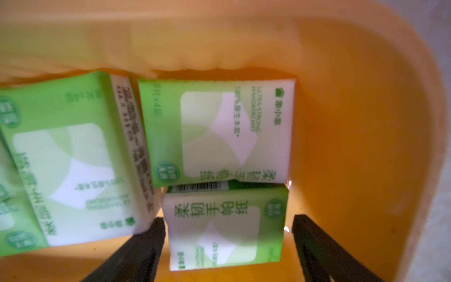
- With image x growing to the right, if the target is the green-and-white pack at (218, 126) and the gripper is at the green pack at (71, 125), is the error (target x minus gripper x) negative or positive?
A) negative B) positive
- B
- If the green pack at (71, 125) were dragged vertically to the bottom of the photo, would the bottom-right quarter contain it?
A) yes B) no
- B
